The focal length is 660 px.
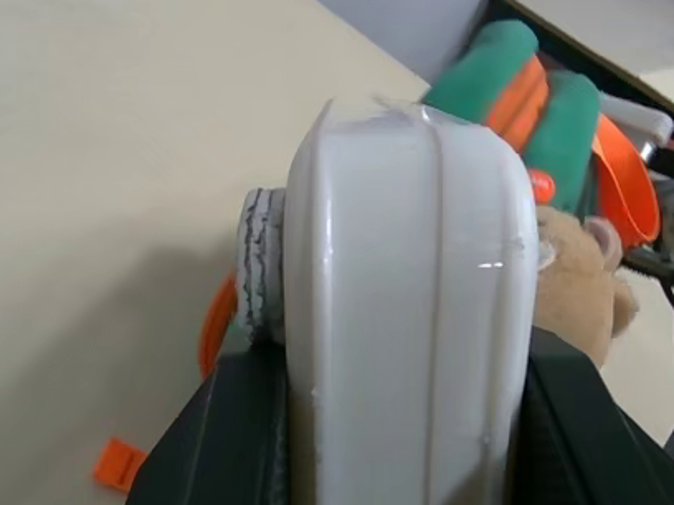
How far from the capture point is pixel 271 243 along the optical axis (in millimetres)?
80

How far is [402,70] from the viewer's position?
2.425 feet

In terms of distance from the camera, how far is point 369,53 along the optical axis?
0.741 meters

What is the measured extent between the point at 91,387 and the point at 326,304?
282 mm

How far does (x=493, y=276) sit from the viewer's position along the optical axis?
7.0 centimetres

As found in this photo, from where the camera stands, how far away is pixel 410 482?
2.78 inches

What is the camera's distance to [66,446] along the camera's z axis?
291mm

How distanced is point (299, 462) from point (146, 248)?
344mm

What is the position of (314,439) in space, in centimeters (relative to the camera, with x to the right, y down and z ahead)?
(-0.2, 2.1, 7.1)

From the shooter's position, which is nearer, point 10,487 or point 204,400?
point 204,400

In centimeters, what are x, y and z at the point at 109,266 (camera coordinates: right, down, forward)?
(-13.1, 0.8, 37.6)

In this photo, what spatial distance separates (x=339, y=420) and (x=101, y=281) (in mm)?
325

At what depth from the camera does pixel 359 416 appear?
7.0 cm

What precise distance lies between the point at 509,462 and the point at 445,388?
0.012m

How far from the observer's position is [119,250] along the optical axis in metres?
0.388

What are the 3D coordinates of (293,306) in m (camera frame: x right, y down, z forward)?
(-0.005, 0.006, 0.073)

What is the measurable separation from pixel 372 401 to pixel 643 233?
299 millimetres

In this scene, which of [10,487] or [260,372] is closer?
[260,372]

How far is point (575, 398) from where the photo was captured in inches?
2.73
